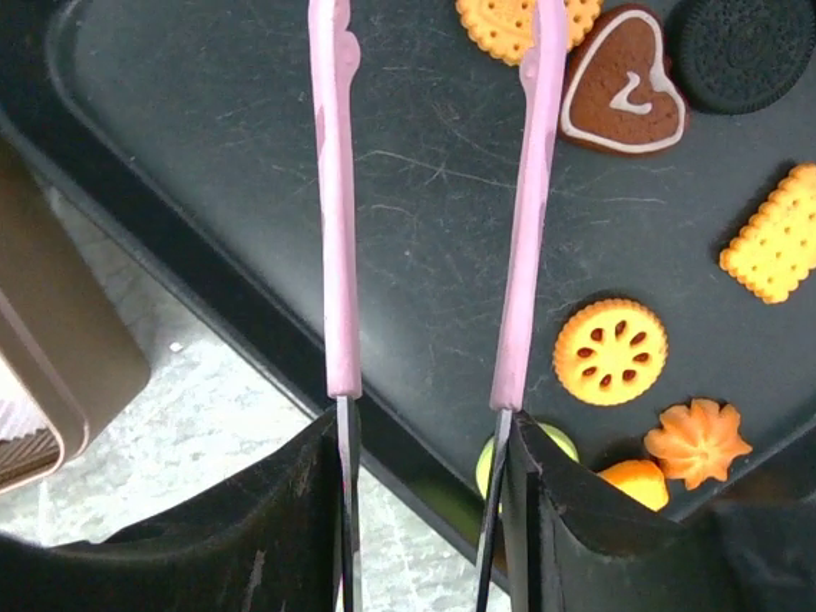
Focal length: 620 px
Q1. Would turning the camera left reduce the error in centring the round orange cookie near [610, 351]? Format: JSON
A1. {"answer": "no"}

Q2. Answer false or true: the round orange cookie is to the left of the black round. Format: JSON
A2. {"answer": "true"}

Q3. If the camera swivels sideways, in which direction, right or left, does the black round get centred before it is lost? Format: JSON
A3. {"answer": "right"}

